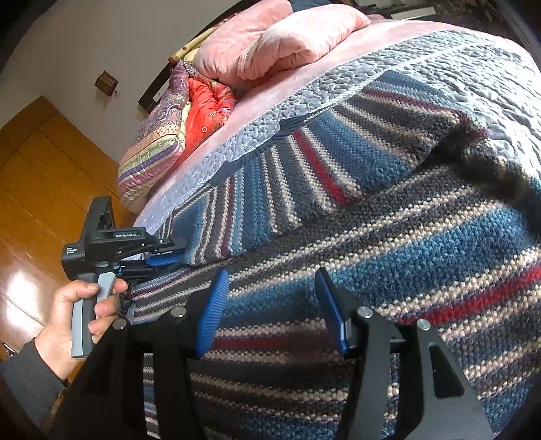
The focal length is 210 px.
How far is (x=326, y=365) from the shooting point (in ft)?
0.321

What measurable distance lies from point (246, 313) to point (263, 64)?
0.780 metres

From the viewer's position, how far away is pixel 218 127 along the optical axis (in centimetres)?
67.9

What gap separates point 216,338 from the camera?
16.2cm

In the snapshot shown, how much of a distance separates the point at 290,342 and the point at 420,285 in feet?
0.291

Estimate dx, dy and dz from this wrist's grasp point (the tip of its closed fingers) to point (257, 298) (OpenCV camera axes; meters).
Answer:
(-0.013, 0.026, 0.032)

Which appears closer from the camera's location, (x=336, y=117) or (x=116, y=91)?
(x=336, y=117)

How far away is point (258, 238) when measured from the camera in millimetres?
187

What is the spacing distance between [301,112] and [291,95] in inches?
4.81

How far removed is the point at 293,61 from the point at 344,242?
0.668m

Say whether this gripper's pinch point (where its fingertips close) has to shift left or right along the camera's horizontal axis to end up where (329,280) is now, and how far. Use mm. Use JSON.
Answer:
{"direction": "right", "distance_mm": 29}

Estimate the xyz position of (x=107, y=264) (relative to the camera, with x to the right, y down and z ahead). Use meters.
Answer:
(-0.217, 0.055, 0.204)

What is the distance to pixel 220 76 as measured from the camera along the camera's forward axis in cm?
70.0

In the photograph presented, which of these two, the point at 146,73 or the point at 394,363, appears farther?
the point at 146,73

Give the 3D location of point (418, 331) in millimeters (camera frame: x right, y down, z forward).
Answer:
(57, 43, 58)

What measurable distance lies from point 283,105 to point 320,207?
34.9 cm

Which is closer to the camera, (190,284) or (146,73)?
(190,284)

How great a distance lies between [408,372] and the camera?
1.89 inches

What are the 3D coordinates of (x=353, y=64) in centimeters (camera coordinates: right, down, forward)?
(16.8, -32.7, 31.1)

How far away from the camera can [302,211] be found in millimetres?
166

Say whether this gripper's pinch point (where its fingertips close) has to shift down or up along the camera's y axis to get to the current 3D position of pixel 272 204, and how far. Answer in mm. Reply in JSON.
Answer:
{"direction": "up", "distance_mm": 54}

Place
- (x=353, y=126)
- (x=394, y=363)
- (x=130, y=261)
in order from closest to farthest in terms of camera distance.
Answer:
(x=394, y=363) < (x=353, y=126) < (x=130, y=261)

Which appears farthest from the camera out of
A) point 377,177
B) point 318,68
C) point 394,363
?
point 318,68

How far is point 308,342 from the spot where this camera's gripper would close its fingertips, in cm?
4.8

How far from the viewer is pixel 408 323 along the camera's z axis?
3.25 inches

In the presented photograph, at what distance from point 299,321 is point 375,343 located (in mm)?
76

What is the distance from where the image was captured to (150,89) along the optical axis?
1312mm
